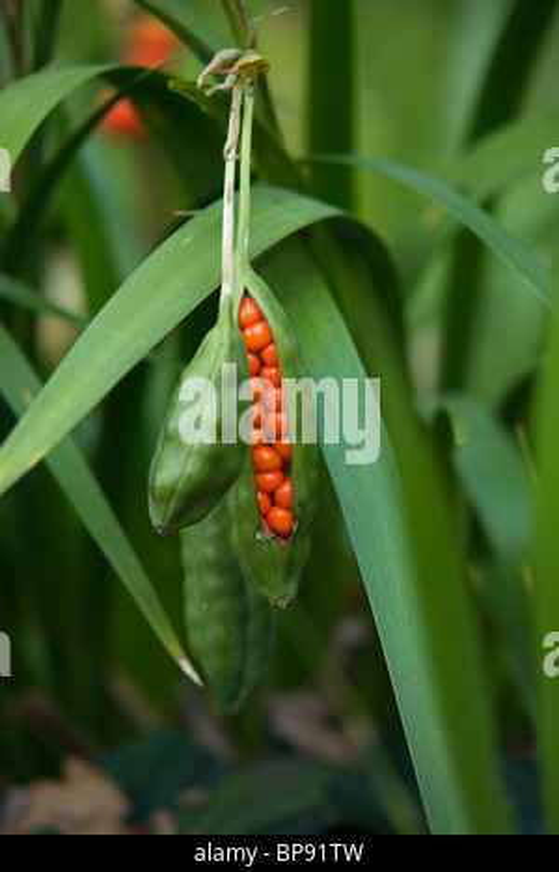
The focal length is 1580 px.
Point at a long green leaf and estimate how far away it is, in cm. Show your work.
Position in the image: (405, 589)
Opposite edges: (299, 254), (483, 830)
Size in the image = √((483 - 299)² + (830 - 254)²) = 605 px
Actual size ≈ 13.0 cm
Depth = focal length · actual size / size in the image = 1580 · 13.0 / 605 = 34.0 cm
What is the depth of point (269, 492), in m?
0.313
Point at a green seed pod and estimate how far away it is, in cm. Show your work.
Position in the image: (243, 498)
Opposite edges: (269, 289), (272, 602)
Size in the image = √((272 - 269)² + (602 - 289)²) = 313 px
Actual size ≈ 6.2 cm
Depth = focal length · actual size / size in the image = 1580 · 6.2 / 313 = 31.3 cm
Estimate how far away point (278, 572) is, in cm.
31.4
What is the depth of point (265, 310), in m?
0.304
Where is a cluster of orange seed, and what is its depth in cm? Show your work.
Position in the image: (269, 423)
Opposite edges: (250, 297), (282, 546)
Size in the image = √((282 - 250)² + (546 - 297)²) = 251 px
Actual size ≈ 4.9 cm
Depth = focal length · actual size / size in the image = 1580 · 4.9 / 251 = 30.8 cm
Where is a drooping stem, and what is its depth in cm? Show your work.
Position in the image: (230, 194)
Opposite edges: (222, 302), (235, 82)
Size in the image = √((235 - 222)² + (302 - 82)²) = 220 px
Actual size ≈ 4.2 cm
Depth = focal length · actual size / size in the image = 1580 · 4.2 / 220 = 30.2 cm
